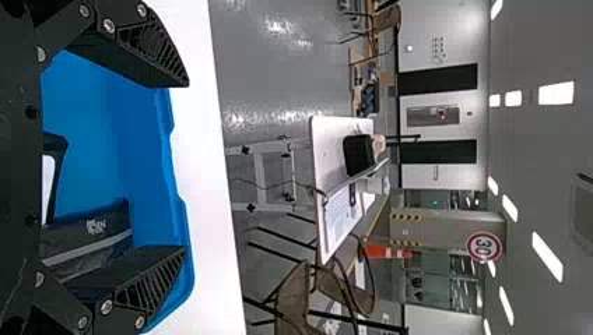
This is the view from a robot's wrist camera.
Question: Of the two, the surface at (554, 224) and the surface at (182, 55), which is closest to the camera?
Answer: the surface at (182, 55)

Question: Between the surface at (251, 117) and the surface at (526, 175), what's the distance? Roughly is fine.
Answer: 5.7 meters

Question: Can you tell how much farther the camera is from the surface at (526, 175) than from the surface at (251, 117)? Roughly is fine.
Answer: 3.4 meters

